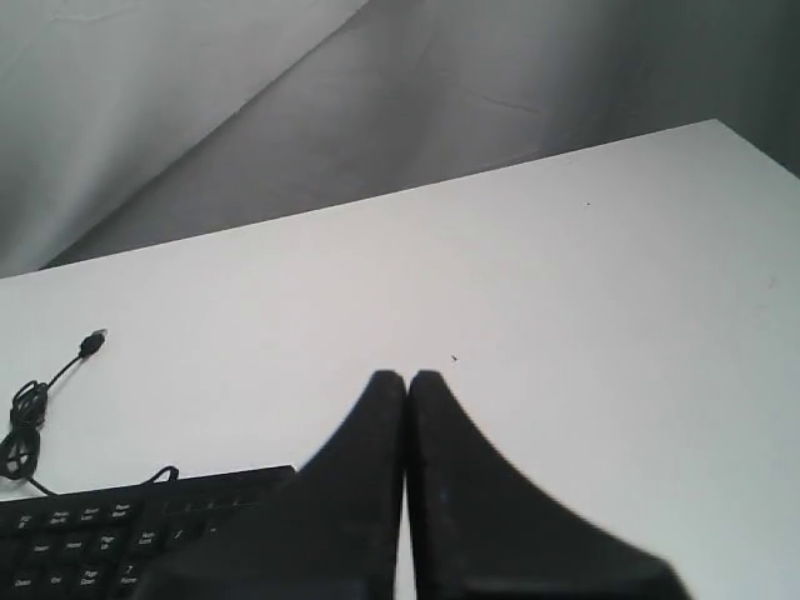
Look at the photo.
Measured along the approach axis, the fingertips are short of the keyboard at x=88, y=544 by 5.8 inches.
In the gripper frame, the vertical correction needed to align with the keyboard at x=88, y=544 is 6.4 inches down.
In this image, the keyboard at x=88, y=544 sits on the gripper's left.
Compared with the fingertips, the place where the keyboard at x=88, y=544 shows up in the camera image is lower.
